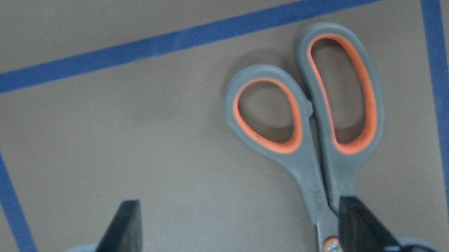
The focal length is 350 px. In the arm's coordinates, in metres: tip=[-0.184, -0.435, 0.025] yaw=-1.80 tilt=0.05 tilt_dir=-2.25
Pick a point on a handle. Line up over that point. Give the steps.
Handle: at (343, 159)
Going straight down, the gripper lands at: (232, 183)
Offset right in the image ≈ 0.057 m
Offset up in the image ≈ 0.015 m
Image right, in the arm's axes = (cos(yaw), sin(yaw)) = (cos(-1.80), sin(-1.80)) = (-0.227, -0.974)
Image up, in the arm's axes = (-sin(yaw), cos(yaw)) = (0.974, -0.227)
Move = offset right * image right + offset up * image up = 0.057 * (-0.227, -0.974) + 0.015 * (0.974, -0.227) = (0.002, -0.059) m
Target = tip + move = (-0.184, -0.435) + (0.002, -0.059) = (-0.182, -0.494) m
Length of the move = sqrt(0.002^2 + (-0.059)^2) = 0.059 m
Already lined up (within 0.02 m)? 0.059 >= 0.02, so no
